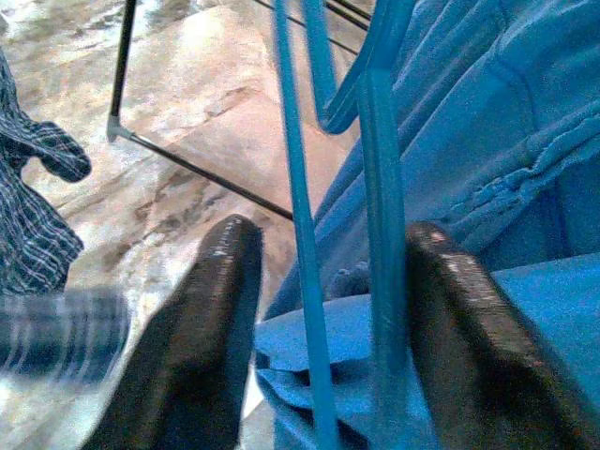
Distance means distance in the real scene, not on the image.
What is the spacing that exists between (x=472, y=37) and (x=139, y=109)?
0.797 meters

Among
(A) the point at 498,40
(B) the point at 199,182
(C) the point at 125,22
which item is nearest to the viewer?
(A) the point at 498,40

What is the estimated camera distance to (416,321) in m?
0.078

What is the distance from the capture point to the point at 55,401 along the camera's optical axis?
59.9cm

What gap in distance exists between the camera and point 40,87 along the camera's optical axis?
795mm

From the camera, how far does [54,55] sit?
0.833 metres

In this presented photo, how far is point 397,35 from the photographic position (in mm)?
90

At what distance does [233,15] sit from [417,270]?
1129 millimetres

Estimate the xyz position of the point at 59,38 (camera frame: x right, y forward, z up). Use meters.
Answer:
(-0.547, 0.852, 0.411)

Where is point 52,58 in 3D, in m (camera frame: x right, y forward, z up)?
(-0.546, 0.829, 0.356)

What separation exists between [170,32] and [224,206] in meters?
0.488

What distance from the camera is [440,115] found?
0.611 ft

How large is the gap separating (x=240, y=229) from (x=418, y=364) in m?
0.048

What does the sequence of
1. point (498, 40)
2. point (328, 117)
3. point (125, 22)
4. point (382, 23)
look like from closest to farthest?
1. point (382, 23)
2. point (328, 117)
3. point (498, 40)
4. point (125, 22)

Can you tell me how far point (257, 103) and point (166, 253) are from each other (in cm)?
43.8

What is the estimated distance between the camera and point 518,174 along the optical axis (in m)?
0.129

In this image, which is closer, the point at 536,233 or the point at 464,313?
the point at 464,313

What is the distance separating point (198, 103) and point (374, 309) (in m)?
0.896

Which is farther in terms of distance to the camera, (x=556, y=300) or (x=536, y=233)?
(x=536, y=233)

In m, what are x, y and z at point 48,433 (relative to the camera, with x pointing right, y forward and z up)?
(-0.391, 0.583, -0.329)

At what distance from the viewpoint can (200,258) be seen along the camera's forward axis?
0.076 metres

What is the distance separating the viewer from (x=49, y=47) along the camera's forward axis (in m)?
0.837

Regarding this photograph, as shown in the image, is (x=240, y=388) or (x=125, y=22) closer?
(x=240, y=388)
